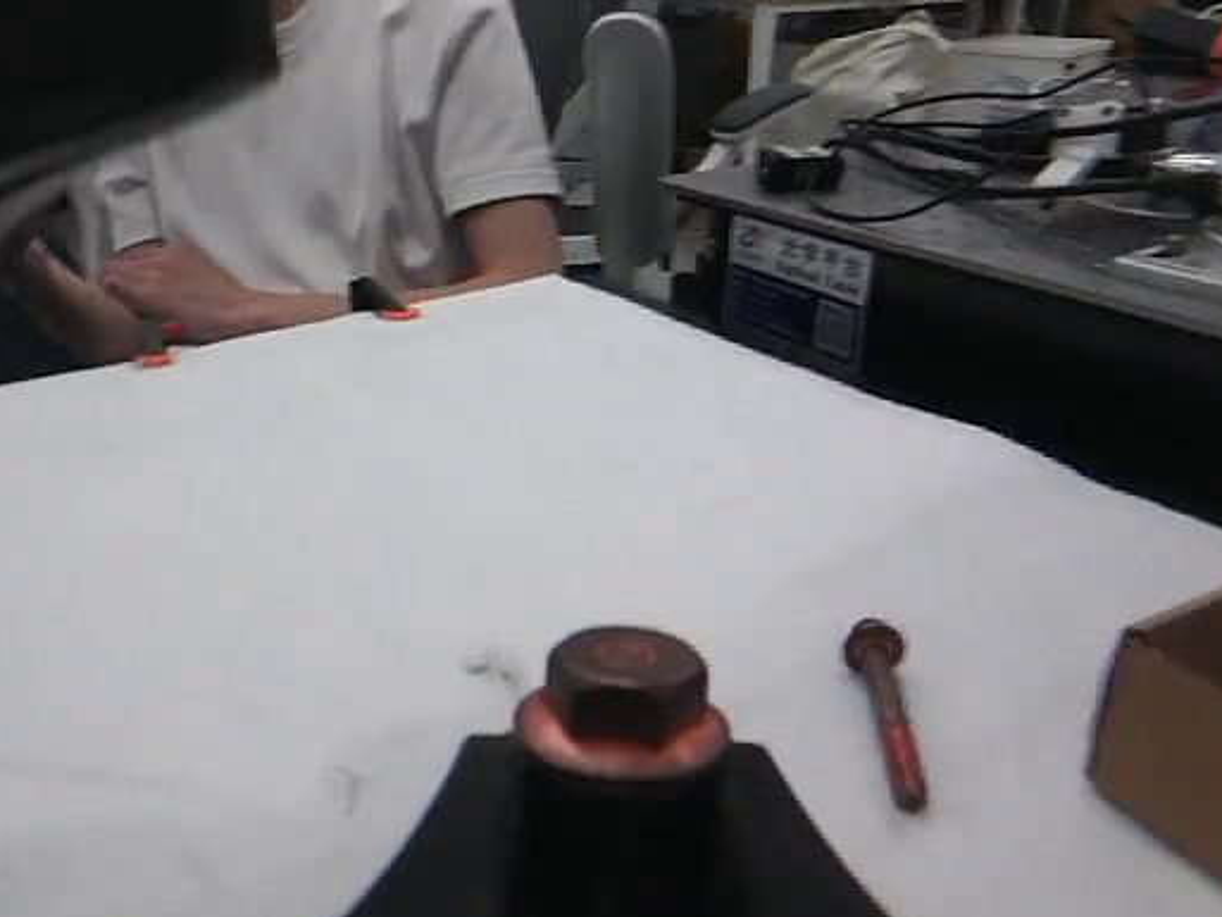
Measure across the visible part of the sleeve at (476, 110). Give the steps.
Physical size ≈ 9.3 cm
Opposite edges: (438, 120), (538, 95)
Size in pixels = √((538 − 438)² + (120 − 95)²) = 103 px
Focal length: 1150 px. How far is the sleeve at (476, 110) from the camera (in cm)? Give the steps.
Distance = focal length × physical size ÷ size in pixels = 1150 × 9.3 ÷ 103 = 103.8 cm
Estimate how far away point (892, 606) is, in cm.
41.1
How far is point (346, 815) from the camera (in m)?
0.320
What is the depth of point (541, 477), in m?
0.505
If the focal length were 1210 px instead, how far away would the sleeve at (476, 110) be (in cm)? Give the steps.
Distance = focal length × physical size ÷ size in pixels = 1210 × 9.3 ÷ 103 = 109.3 cm
